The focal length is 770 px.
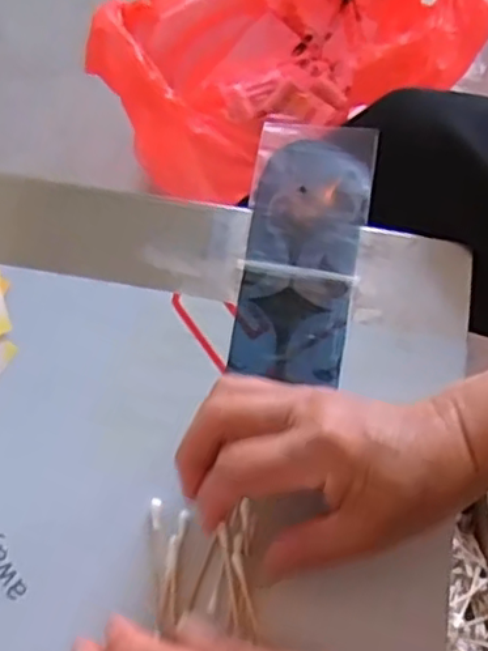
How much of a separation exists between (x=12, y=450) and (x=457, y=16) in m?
0.549

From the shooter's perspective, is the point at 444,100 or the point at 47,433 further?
the point at 444,100

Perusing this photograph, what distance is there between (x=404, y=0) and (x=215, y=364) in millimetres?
535

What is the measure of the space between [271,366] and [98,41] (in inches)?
16.26

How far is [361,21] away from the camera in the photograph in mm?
847

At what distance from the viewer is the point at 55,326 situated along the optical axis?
418mm

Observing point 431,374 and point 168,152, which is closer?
point 431,374

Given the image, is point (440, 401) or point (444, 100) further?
point (444, 100)

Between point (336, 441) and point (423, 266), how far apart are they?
0.473 feet

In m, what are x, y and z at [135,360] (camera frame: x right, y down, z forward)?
(-0.058, 0.018, 0.416)

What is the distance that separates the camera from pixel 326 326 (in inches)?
16.49

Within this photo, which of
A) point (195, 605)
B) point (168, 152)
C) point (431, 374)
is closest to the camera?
point (195, 605)

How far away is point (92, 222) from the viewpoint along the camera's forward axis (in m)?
0.436

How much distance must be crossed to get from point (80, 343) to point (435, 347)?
0.190m

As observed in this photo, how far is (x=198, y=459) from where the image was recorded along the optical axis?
349 millimetres

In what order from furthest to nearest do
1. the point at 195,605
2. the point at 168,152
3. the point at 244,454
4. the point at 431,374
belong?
the point at 168,152 > the point at 431,374 > the point at 195,605 > the point at 244,454

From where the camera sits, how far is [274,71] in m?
0.977

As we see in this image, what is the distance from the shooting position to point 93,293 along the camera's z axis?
42.3cm

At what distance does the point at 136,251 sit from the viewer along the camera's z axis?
1.421 feet

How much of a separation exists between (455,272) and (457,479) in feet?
0.437

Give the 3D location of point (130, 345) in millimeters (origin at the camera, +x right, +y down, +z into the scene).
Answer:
(-62, 11, 417)

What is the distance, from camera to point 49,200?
17.27 inches

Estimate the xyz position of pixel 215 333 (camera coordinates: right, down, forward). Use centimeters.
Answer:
(-1.6, 0.4, 41.8)
